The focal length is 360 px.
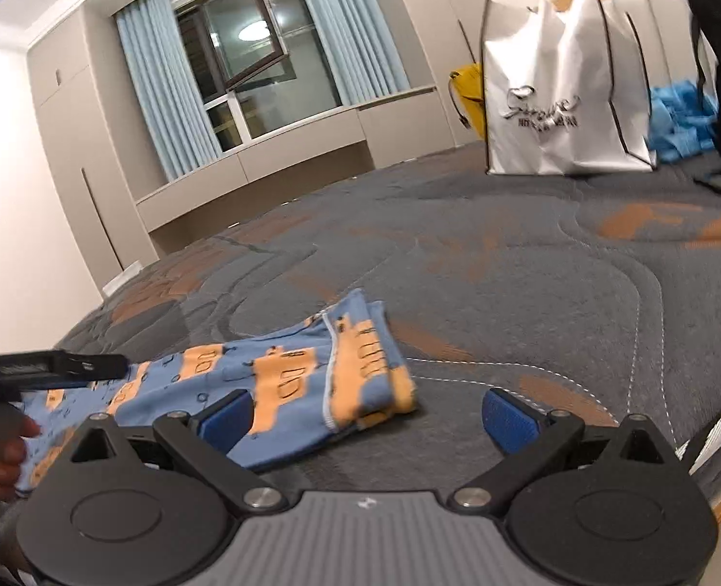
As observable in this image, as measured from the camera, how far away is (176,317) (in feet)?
1.602

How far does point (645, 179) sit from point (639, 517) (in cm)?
55.0

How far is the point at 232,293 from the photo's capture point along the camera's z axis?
493 millimetres

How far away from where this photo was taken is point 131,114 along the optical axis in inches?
74.02

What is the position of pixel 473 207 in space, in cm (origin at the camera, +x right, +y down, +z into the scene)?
(16.2, -12.3, 48.6)

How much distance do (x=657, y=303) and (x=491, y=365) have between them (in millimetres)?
127

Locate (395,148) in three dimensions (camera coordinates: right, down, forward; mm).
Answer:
(189, -805, 1869)

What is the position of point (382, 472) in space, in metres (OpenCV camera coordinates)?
(0.010, 0.082, 0.150)

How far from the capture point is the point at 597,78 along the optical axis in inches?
16.19

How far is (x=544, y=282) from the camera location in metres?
0.248

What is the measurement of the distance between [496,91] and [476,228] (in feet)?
1.132

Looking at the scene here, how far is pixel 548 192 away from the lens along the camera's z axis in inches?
17.65

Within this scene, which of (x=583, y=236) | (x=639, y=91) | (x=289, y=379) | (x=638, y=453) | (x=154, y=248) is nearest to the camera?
(x=638, y=453)

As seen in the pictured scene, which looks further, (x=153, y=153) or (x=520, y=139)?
(x=153, y=153)

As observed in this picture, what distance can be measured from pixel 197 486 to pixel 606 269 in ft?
0.943

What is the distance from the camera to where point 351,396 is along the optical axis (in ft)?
0.601

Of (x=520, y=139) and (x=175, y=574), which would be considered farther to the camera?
(x=520, y=139)

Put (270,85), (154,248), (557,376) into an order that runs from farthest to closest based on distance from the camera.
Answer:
(270,85), (154,248), (557,376)

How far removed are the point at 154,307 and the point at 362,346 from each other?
0.565 meters

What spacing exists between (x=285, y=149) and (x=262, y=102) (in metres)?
0.914

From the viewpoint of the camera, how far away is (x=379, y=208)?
2.224ft

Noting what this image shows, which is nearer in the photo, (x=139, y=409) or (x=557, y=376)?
(x=557, y=376)

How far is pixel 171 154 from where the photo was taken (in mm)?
2104
